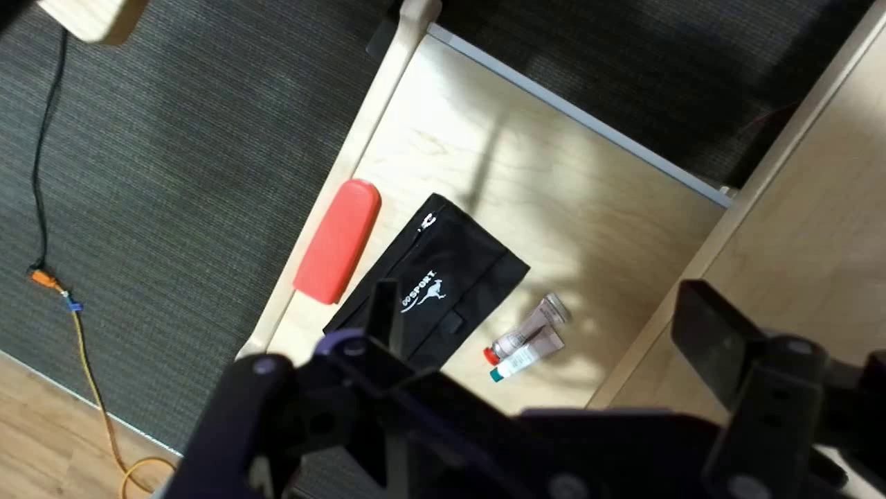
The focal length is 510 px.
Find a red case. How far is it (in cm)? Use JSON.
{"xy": [336, 244], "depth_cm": 43.7}
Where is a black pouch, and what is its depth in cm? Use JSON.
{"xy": [457, 271], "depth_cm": 43.0}
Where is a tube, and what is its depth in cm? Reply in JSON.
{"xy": [545, 344], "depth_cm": 44.1}
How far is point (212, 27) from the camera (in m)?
1.138
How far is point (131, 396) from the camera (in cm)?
144.3
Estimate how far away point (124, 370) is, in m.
1.424
